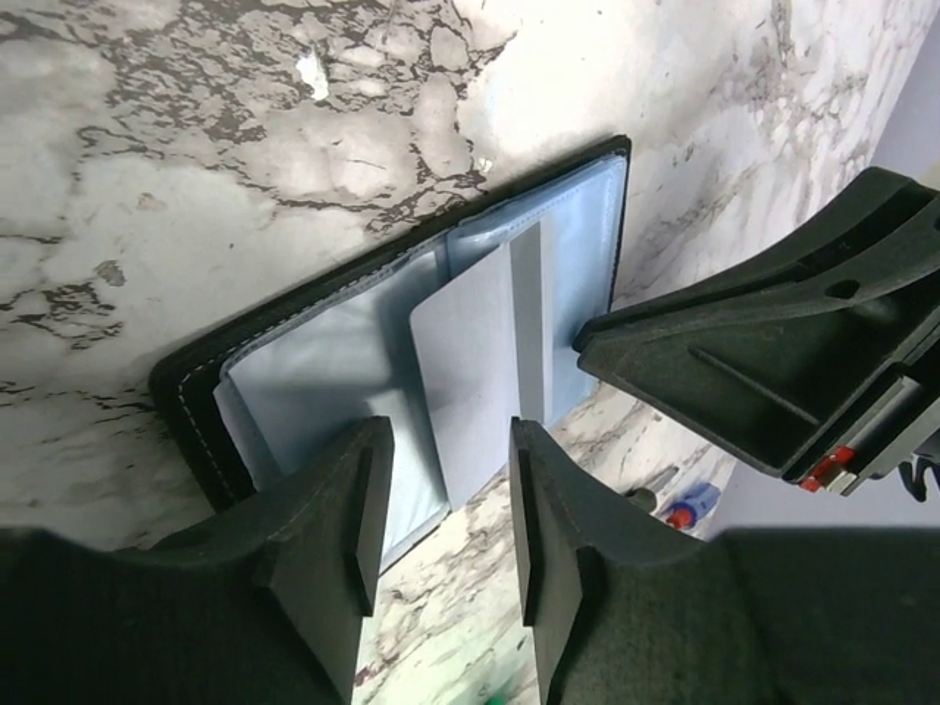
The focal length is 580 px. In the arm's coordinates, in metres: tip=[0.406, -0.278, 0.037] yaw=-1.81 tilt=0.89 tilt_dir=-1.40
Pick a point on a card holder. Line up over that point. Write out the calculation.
Card holder: pixel (256, 395)
Going straight down, the gripper lands at: (404, 406)
Offset right in the image ≈ -0.040 m
Offset up in the image ≈ 0.024 m
Image right, in the arm's axes = (cos(yaw), sin(yaw)) = (cos(-1.81), sin(-1.81)) = (-0.237, -0.972)
Image up, in the arm's axes = (-sin(yaw), cos(yaw)) = (0.972, -0.237)
Move = offset right * image right + offset up * image up = -0.040 * (-0.237, -0.972) + 0.024 * (0.972, -0.237) = (0.033, 0.033) m
Goal = tip + move = (0.406, -0.278) + (0.033, 0.033) = (0.439, -0.245) m
Distance to move = sqrt(0.033^2 + 0.033^2) = 0.047 m
Lined up already (within 0.02 m)? 0.047 >= 0.02, so no
